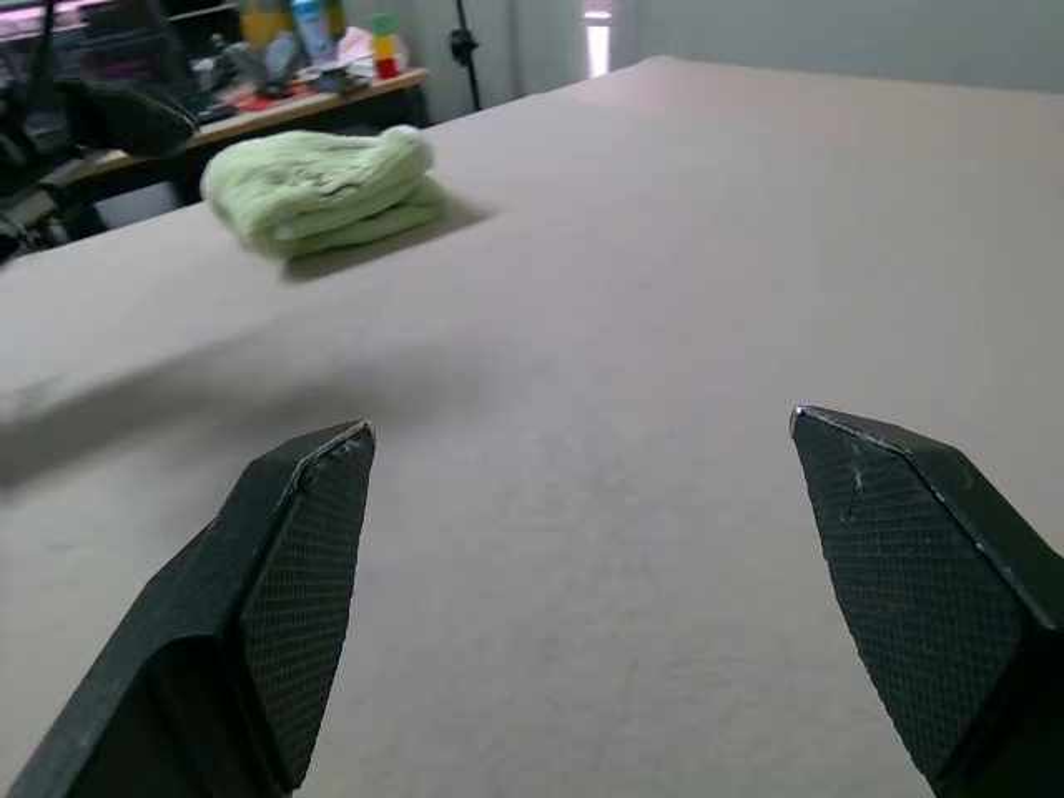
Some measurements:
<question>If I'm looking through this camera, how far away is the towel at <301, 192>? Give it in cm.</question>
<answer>approx. 43.4 centimeters</answer>
